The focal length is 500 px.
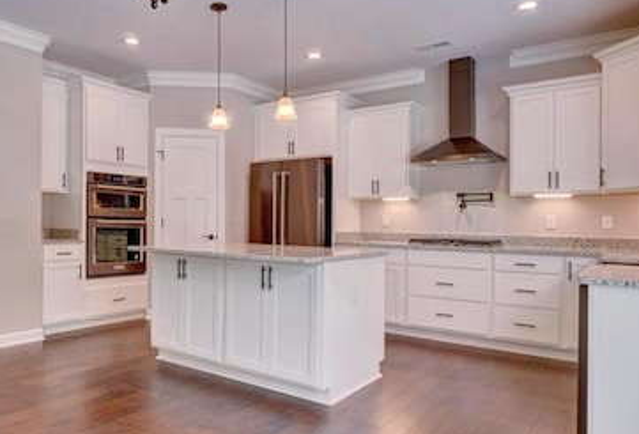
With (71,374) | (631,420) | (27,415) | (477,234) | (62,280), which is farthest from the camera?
(477,234)

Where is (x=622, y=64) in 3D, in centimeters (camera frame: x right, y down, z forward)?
(232, -120, 436)

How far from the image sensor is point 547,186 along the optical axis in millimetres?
4832

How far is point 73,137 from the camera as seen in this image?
188 inches

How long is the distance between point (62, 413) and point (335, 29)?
11.8 feet

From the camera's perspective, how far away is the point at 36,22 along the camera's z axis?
154 inches

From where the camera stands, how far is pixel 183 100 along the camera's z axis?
5.62 meters

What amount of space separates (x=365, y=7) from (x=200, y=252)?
2.27 m

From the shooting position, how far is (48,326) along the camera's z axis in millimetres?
4443

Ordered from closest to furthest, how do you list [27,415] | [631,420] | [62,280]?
[631,420] → [27,415] → [62,280]

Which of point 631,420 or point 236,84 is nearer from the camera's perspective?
point 631,420

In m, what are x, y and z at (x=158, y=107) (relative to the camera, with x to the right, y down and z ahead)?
(-1.86, -1.26, 5.51)

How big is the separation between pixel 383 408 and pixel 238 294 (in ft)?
3.74

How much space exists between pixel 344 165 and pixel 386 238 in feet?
3.16

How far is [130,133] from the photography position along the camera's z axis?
522 cm

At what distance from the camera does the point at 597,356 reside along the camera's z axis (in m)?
2.20

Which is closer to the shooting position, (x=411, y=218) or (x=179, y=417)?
(x=179, y=417)

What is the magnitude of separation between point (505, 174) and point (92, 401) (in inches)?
168

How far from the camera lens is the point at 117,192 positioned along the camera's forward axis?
5.06m

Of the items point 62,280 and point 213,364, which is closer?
point 213,364

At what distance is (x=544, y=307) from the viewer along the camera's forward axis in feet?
14.9

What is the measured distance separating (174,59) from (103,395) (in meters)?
3.48

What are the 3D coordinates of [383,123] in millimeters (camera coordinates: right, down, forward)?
(640, -1015, 5588)
